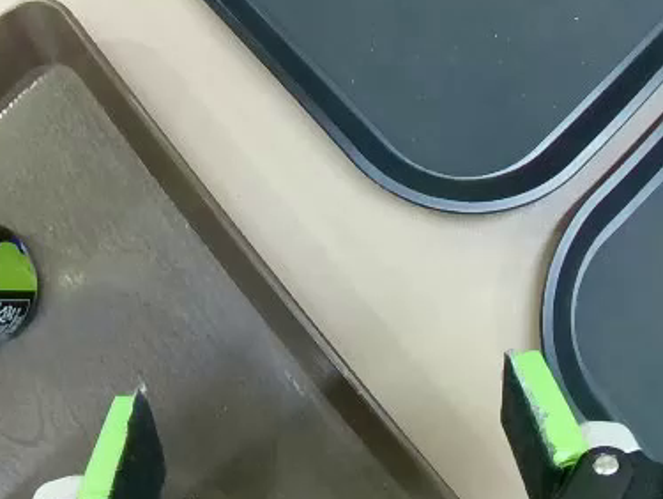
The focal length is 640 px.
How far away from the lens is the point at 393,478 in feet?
0.783

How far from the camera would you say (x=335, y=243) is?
0.250 m

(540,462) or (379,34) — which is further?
(379,34)

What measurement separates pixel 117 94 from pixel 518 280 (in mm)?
180

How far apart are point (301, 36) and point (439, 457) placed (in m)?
0.177

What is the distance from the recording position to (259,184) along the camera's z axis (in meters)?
0.255

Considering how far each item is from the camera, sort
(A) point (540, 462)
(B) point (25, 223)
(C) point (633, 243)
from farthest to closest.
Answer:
(B) point (25, 223) → (C) point (633, 243) → (A) point (540, 462)

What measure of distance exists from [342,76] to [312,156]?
0.034m

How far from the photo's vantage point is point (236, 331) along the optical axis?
0.816 feet

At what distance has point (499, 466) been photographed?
0.239 m

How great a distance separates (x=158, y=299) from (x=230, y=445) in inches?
2.58

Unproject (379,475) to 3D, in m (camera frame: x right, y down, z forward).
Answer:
(0.020, 0.088, 0.240)

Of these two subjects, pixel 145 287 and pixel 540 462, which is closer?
pixel 540 462

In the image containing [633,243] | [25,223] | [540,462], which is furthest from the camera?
[25,223]

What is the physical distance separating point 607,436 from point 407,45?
7.45 inches

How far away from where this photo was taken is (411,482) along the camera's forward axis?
23.5 centimetres

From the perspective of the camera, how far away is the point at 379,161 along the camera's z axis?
247mm

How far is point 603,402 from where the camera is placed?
0.235 metres

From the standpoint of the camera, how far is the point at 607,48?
9.43 inches

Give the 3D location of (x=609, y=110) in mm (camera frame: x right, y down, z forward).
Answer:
(113, -53, 238)

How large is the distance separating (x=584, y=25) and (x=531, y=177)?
0.069 m

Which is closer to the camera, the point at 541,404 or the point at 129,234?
the point at 541,404

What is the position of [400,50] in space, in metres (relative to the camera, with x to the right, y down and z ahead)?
(0.029, -0.079, 0.248)
